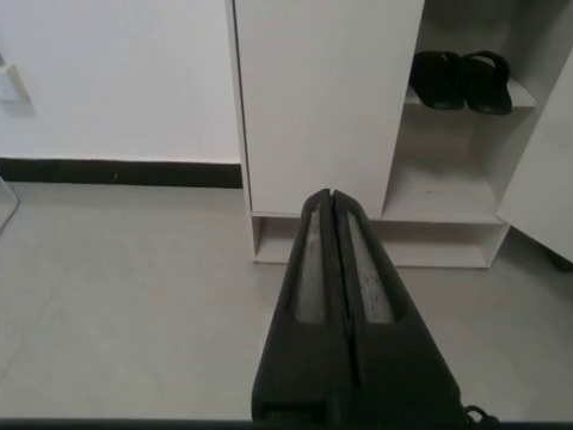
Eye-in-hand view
<question>Need depth of pixel (455, 174) from the camera.
[a] 1206 mm
[b] 756 mm</question>
<answer>b</answer>
<question>which one closer to camera, pixel (71, 26) or pixel (267, 81)?
[a] pixel (267, 81)
[b] pixel (71, 26)</question>
<answer>a</answer>
<question>the depth at the floor at (98, 298)?
[a] 699 mm
[b] 355 mm</question>
<answer>a</answer>
<question>Report the depth value at pixel (467, 308).
[a] 359 mm
[b] 695 mm</question>
<answer>b</answer>
<question>Which is farther away in this picture, pixel (558, 223) or pixel (436, 259)?
[a] pixel (558, 223)
[b] pixel (436, 259)</question>
<answer>b</answer>
<question>Need depth of pixel (284, 232) from the camera.
[a] 2674 mm
[b] 1459 mm
[c] 796 mm</question>
<answer>c</answer>
<question>How far is pixel (558, 223) to the floor at (98, 298)?
[a] 771 mm
[b] 1081 mm</question>
<answer>a</answer>
